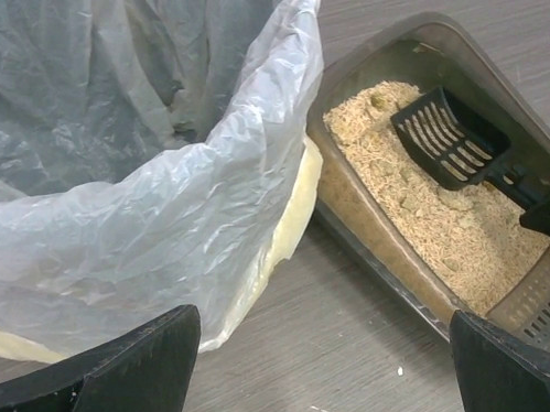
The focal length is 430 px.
### Test item: indicate whether the crinkled white bag near [95, 88] is located left or right of the gripper.
left

### You're trying to reach the black slotted scoop near [453, 143]. Move left or right?
right

### Suppose you drive the end effector forward by 0.11 m. Would you still come up short of the crinkled white bag near [95, 88]?
yes

### How far forward along the gripper's axis does the black slotted scoop near [453, 143] sit relative to the gripper's fingertips (metres)?
0.341 m

